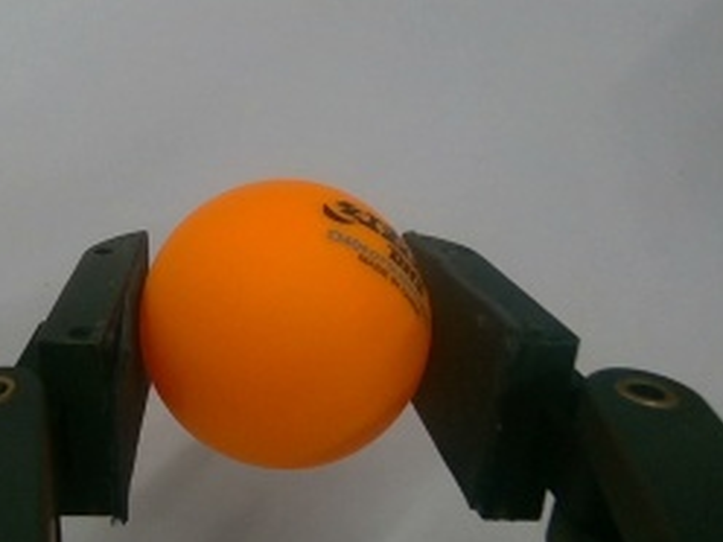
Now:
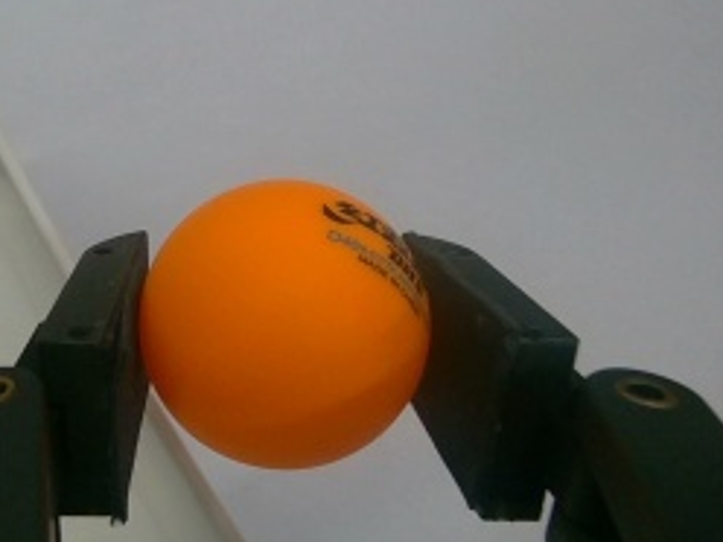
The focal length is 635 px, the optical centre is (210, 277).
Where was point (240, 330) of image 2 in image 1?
moved
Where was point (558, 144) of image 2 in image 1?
[254, 101]
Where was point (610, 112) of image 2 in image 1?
[331, 45]
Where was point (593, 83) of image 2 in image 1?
[303, 14]
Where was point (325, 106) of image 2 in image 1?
out of view
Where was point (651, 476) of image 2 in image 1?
on the gripper
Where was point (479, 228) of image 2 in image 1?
hidden
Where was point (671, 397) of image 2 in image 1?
on the gripper
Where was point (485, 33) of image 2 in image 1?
out of view
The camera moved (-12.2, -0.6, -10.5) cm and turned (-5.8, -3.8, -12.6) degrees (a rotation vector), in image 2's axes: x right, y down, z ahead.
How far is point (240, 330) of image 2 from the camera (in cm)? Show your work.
Match in image 1: it moved, so can't triangulate
Depth by eye: about 8.1 cm
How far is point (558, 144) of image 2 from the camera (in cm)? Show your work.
Match in image 1: (254, 101)
Lens distortion: small
Corrected for the turn = (254, 101) rotated by (5.8, 3.8, 12.6) degrees = (345, 47)
Parallax in x = 345 - 558 = -213 px
Pixels from centre = 345 - 210 = 135 px
Depth = (focal length * move right - pixels from centre * move ahead) / parallax = (635 * (-12.2) - 135 * (-10.5)) / (-213) = (-7747 - (-1417.5)) / (-213) = -6329.5 / (-213) = 29.7 cm
